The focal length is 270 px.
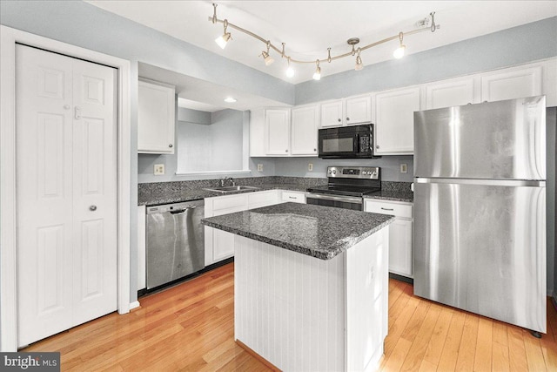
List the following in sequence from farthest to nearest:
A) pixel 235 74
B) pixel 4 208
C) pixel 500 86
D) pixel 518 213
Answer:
pixel 235 74, pixel 500 86, pixel 518 213, pixel 4 208

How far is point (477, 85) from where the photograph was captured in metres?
2.51

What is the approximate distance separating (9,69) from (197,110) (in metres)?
4.16

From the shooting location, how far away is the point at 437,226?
2.31 m

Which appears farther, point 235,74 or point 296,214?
point 235,74

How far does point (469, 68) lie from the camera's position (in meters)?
2.59

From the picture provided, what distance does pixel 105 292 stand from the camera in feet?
7.11

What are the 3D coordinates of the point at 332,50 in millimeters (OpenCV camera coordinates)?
(574, -1446, 2842)

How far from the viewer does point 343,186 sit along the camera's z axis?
3688 mm

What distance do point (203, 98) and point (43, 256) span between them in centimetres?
246

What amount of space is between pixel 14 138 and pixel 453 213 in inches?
128

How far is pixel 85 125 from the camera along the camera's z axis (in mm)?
2014

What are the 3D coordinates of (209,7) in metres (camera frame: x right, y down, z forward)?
(-0.54, -1.40, 2.07)

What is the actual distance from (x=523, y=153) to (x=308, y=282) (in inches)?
73.1

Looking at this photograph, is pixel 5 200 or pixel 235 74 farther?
pixel 235 74

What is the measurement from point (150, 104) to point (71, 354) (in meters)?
2.19

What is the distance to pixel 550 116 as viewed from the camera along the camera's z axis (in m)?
2.38

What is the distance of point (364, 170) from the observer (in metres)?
3.54

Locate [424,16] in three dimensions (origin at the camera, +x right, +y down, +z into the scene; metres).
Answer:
(1.19, -1.39, 2.17)

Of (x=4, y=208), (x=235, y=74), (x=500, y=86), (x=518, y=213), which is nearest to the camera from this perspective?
(x=4, y=208)

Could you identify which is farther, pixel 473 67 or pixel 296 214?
pixel 473 67

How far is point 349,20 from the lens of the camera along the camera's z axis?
7.40 ft

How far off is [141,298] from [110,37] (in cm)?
227
